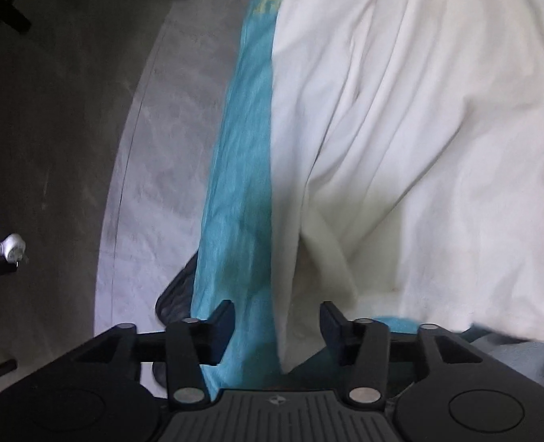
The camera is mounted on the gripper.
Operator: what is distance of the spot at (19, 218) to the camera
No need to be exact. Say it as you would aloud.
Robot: fifty-one centimetres
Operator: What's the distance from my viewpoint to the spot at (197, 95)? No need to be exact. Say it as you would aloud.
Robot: sixty-seven centimetres
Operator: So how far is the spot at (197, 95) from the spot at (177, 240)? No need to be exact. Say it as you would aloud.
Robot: thirty-five centimetres
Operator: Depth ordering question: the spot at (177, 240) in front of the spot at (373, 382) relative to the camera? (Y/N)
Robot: N
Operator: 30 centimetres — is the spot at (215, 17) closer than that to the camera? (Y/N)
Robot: N
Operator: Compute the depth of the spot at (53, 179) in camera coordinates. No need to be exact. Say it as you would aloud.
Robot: sixty-four centimetres
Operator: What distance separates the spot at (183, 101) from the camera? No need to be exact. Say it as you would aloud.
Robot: sixty-seven centimetres
